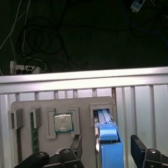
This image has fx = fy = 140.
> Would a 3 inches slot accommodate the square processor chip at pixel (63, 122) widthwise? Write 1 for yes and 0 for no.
1
